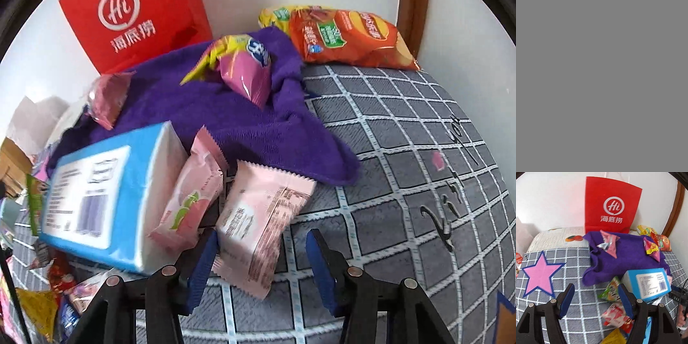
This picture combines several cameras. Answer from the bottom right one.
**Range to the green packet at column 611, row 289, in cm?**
Approx. 17.0 cm

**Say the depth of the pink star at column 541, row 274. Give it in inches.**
Approx. 8.2 in

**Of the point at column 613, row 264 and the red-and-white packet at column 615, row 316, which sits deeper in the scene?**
The point at column 613, row 264

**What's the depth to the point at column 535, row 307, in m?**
Approx. 0.050 m

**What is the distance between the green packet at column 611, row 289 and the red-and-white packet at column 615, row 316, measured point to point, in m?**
Approx. 0.064 m

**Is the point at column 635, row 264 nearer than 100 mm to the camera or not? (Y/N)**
N

